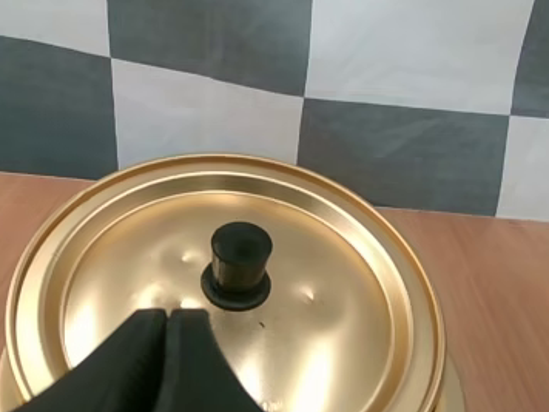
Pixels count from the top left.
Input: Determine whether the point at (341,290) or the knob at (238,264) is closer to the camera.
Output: the knob at (238,264)
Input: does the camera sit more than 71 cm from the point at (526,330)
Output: no
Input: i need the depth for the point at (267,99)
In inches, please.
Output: 17.5 in
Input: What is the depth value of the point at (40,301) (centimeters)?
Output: 22.2 cm
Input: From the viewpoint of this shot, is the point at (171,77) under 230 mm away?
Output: no
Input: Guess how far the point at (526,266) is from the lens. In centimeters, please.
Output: 41.8 cm
